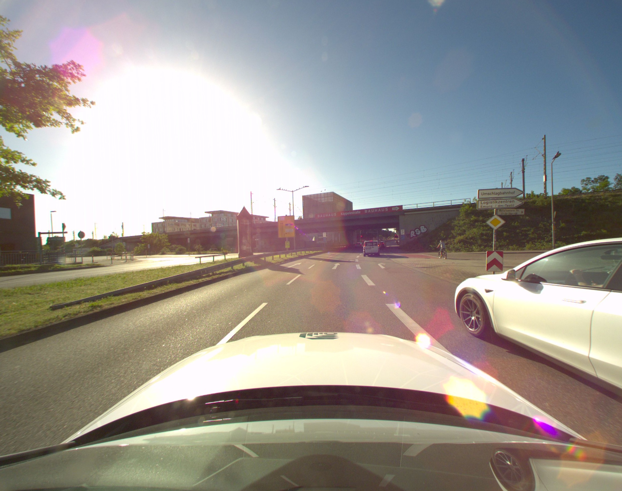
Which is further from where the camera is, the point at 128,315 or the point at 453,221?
the point at 453,221

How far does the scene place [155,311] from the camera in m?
5.76

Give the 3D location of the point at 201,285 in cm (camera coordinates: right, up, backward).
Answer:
(-438, -156, -895)

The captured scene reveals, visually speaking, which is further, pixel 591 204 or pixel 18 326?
pixel 591 204

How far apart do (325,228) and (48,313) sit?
155ft

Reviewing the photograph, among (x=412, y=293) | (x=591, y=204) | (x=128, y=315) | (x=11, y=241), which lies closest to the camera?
(x=128, y=315)

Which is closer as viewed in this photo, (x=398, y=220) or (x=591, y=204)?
(x=591, y=204)

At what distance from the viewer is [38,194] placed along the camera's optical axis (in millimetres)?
6038

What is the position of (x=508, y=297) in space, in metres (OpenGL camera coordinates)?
(2.60, -0.71, -3.13)

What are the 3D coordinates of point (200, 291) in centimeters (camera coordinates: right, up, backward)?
(-393, -161, -796)

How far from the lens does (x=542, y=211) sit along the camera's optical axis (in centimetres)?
2930

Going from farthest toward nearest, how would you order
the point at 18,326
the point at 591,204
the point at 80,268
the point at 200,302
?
the point at 591,204 → the point at 80,268 → the point at 200,302 → the point at 18,326

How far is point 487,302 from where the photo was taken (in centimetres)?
348

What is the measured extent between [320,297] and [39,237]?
30.1 meters

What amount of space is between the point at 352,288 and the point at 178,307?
547cm

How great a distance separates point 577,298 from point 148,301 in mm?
8291

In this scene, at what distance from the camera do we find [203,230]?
71665 mm

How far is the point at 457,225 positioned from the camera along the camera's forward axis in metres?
32.7

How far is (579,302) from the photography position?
2312mm

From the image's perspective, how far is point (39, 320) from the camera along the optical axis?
435 cm

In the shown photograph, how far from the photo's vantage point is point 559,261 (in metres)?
2.64

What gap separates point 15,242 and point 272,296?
105 feet

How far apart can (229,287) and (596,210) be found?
133 ft
